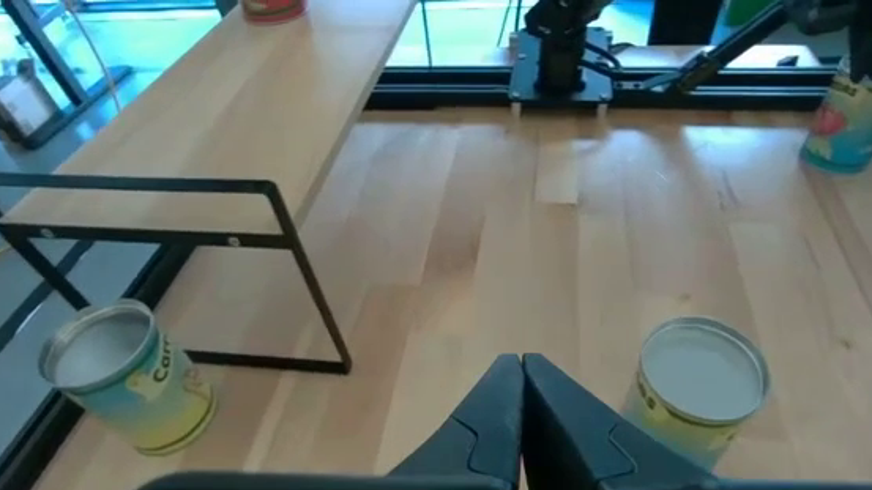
<question>If this photo were mirrored left to right, would the blue-labelled can at pixel x=112, y=363 end up on the right half?
(1) yes
(2) no</question>
<answer>1</answer>
<question>After rotating the image 360 degrees, is the yellowish can at pixel x=702, y=385 on the right or left of the blue-labelled can at pixel x=112, y=363?
(1) left
(2) right</question>
<answer>2</answer>
<question>In a per-half count of items, which half's total, left or right, does the yellowish can at pixel x=702, y=385 add to?
(1) right
(2) left</question>
<answer>1</answer>
